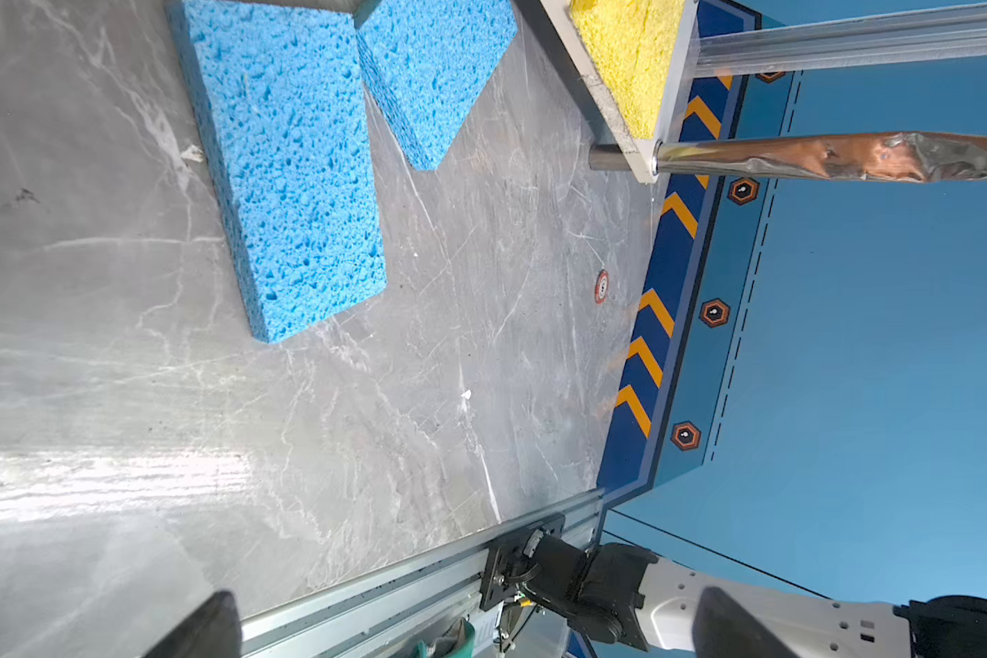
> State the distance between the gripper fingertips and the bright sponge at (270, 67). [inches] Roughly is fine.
around 8 inches
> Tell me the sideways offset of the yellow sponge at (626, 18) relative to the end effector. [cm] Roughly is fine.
right 10 centimeters
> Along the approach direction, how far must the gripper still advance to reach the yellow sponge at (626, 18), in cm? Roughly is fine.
around 28 centimeters
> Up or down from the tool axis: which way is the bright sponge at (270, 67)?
up
